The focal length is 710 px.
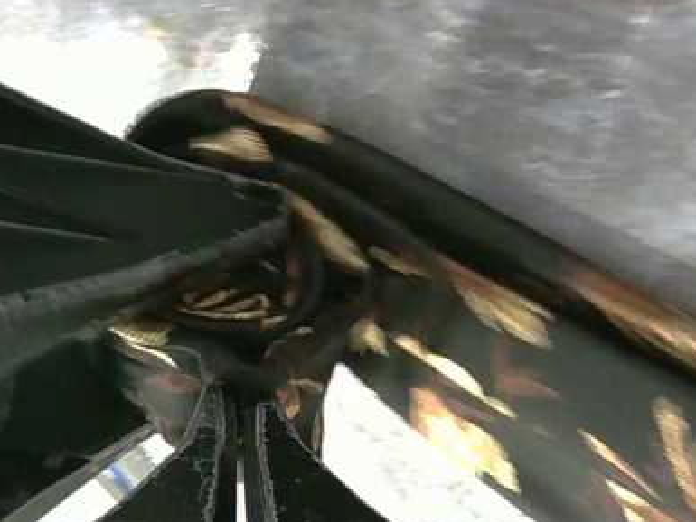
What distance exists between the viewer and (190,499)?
0.275 feet

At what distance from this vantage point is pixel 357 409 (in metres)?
0.201

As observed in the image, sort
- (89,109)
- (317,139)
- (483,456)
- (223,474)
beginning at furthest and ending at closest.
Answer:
(89,109) → (483,456) → (317,139) → (223,474)

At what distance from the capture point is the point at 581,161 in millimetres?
119

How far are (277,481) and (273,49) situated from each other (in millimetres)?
91

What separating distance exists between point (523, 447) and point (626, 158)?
0.070 meters

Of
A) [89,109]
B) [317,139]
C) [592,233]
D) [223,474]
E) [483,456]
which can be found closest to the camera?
[223,474]

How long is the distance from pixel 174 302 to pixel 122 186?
0.026m

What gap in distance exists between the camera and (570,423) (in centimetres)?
14.4

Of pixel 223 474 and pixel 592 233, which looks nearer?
pixel 223 474

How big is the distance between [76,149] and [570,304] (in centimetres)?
9.9

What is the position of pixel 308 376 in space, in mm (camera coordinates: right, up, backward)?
(-9, -25, -149)

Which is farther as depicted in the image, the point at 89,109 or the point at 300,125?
the point at 89,109

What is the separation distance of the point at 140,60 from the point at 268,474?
0.122 metres

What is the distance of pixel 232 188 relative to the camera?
0.147 m

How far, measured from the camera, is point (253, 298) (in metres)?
0.150

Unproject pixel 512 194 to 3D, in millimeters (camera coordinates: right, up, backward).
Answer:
(28, 12, -130)

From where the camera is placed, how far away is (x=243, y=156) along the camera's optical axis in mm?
157

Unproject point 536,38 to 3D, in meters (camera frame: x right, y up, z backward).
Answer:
(0.028, 0.033, -0.113)

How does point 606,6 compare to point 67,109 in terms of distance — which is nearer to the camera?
point 606,6

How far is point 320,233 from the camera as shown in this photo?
15.4cm

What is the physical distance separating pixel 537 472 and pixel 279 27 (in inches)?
4.28

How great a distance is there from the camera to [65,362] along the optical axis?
0.525 feet
